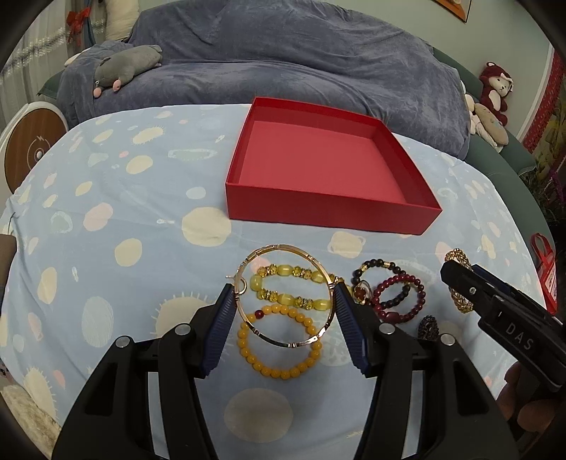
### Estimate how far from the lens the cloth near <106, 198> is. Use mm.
About 211 mm.

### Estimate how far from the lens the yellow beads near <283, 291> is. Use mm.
About 183 mm.

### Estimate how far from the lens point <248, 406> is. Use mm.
About 120 mm.

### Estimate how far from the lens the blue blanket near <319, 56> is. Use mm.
About 881 mm.

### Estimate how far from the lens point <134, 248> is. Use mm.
About 181 mm.

